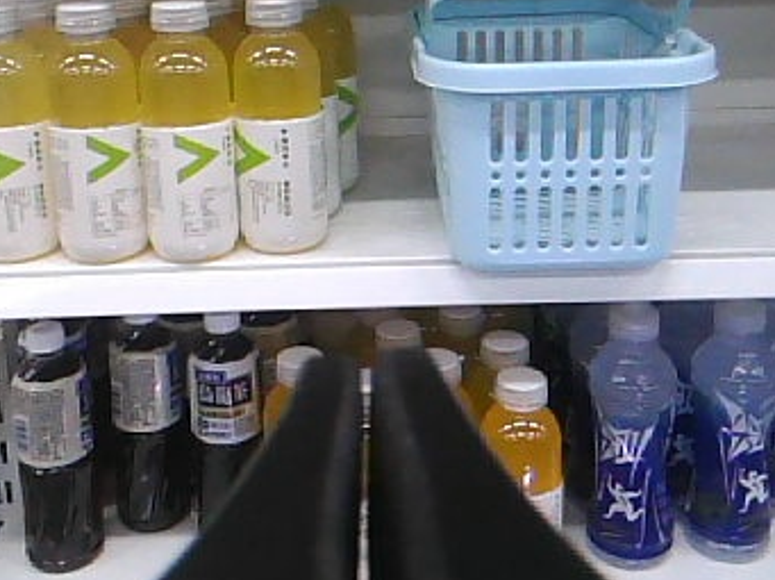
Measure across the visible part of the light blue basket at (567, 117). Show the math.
Physical size: about 16.5 cm
Opposite edges: (432, 122), (687, 113)
Size in pixels = sqrt((687 - 432)^2 + (122 - 113)^2) = 255 px
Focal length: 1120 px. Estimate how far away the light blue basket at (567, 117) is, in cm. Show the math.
Depth = focal length * physical size / size in pixels = 1120 * 16.5 / 255 = 72.5 cm
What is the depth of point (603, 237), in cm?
76.0
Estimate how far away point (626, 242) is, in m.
0.76
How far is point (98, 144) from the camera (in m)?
0.78
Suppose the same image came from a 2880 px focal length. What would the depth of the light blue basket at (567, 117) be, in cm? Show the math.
Depth = focal length * physical size / size in pixels = 2880 * 16.5 / 255 = 186.4 cm
